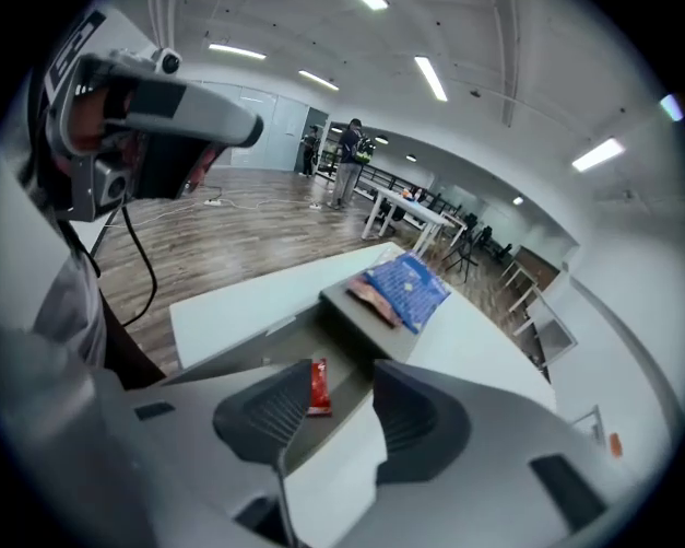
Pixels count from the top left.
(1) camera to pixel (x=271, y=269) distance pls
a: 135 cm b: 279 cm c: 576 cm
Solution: a
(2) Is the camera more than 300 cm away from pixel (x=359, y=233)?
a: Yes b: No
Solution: b
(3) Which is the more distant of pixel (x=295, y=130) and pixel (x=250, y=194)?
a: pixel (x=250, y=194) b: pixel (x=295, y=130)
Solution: b
